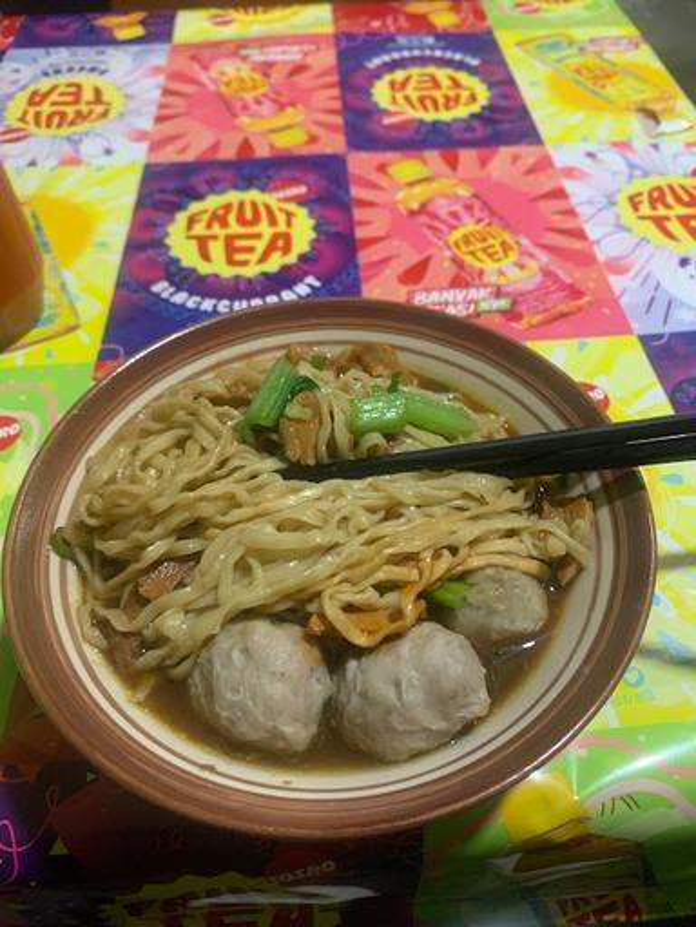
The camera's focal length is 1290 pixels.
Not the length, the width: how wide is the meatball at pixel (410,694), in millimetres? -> 41 millimetres
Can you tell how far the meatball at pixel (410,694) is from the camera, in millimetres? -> 337 millimetres
